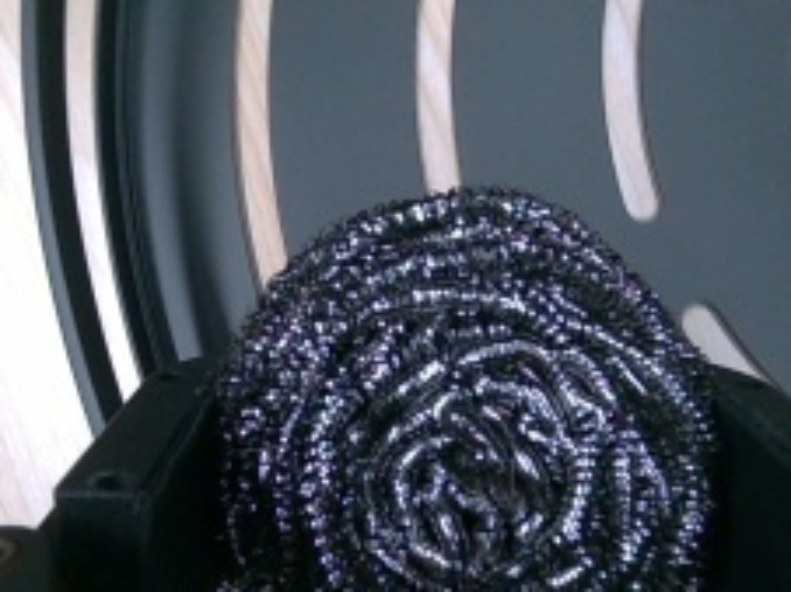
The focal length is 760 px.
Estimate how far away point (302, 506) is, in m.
0.07
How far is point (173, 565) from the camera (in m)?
0.07
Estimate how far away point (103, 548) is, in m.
0.06
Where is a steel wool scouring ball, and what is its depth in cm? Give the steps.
Pixel: (463, 383)
Edge pixels: (224, 472), (703, 456)
Apparent span = √((703 - 224)² + (472 - 456)²) = 479 px
Actual span ≈ 4.5 cm
Distance = focal length · actual span / apparent span = 760 · 4.5 / 479 = 7.1 cm
